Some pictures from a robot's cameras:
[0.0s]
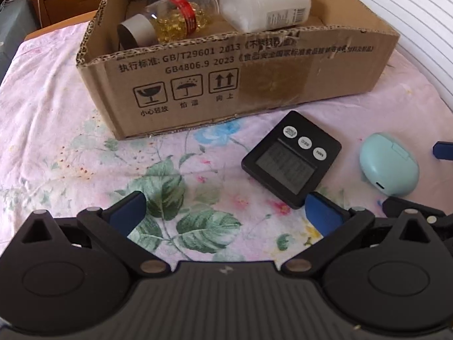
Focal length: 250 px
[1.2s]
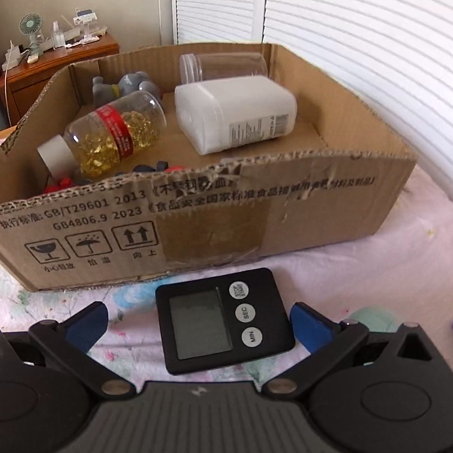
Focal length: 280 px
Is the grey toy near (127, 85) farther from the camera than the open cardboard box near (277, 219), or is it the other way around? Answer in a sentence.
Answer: It would be the grey toy.
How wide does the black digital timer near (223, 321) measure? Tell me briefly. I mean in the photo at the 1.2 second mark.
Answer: 68 millimeters or so.
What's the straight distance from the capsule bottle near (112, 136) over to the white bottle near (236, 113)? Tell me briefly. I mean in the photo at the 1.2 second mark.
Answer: Somewhere around 88 millimeters.
